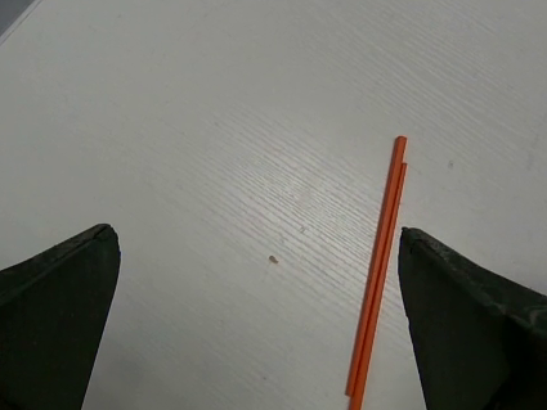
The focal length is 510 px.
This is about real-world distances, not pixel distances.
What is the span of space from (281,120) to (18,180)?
18.9 centimetres

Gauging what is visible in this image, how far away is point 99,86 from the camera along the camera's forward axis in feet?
1.19

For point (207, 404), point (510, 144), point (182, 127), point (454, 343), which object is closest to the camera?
point (454, 343)

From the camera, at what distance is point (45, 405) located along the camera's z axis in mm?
106

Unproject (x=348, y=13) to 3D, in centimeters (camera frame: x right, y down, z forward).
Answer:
(5.9, -15.1, 39.1)

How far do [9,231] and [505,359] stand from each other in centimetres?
34.0

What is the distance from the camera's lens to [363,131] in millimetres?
377

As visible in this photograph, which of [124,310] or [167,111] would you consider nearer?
[124,310]

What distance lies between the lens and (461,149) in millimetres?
383

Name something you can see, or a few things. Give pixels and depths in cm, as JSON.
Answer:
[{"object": "tabletop", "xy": [259, 61], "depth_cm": 37.7}]

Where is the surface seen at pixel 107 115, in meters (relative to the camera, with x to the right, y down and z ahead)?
(-0.119, -0.065, 0.360)

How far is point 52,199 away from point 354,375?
0.788 feet

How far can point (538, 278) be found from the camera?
0.37 metres

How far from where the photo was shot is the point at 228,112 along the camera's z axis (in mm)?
369

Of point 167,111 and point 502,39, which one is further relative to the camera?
point 502,39

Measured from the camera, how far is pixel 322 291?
14.06 inches

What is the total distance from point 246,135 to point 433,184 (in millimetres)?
144

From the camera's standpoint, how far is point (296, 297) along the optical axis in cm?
35.5
